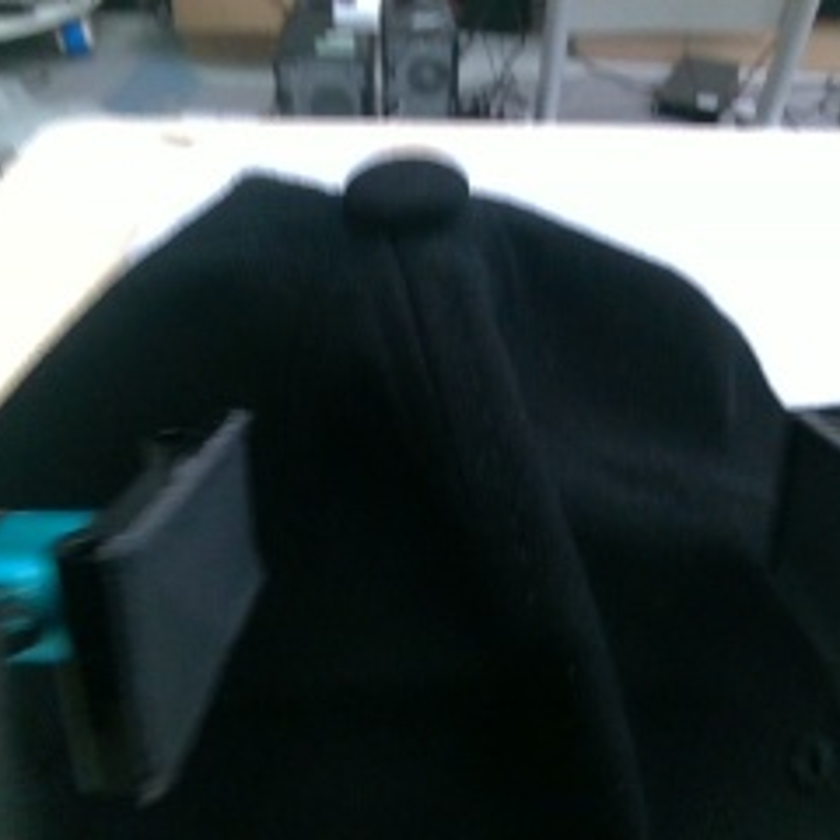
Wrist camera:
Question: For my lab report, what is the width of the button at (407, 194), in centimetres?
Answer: About 1.6 cm across.

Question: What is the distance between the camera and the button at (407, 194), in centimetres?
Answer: Somewhere near 9.6 cm.

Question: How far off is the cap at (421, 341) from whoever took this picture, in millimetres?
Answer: Its depth is about 91 mm.

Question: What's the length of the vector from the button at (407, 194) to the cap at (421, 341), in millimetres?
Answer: Somewhere around 20 mm.

